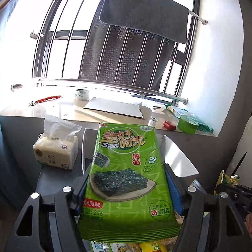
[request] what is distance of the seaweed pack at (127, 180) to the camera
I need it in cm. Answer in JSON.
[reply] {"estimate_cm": 9.0}
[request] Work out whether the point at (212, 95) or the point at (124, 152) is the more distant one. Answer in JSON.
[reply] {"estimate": "point at (212, 95)"}
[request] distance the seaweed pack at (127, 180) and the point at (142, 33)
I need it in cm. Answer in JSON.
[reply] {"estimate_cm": 88.5}
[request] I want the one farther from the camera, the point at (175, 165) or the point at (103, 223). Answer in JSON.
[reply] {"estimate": "point at (175, 165)"}
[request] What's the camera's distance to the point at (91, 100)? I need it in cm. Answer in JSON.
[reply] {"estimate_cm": 62.6}
